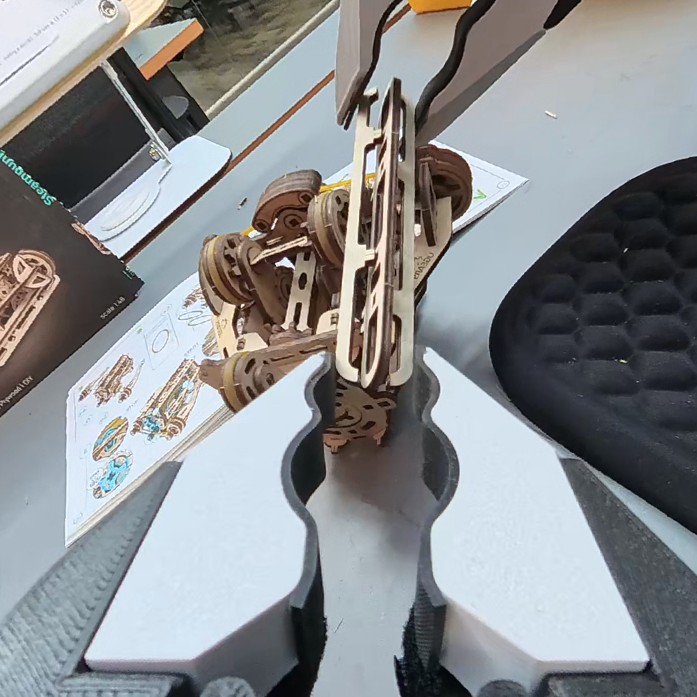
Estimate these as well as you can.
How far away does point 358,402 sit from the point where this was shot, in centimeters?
19.2
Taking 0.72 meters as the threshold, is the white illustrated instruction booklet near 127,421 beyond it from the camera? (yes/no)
no
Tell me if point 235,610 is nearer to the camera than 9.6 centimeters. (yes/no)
yes
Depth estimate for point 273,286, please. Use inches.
8.4
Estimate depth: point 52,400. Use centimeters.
40.0
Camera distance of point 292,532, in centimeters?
7.9
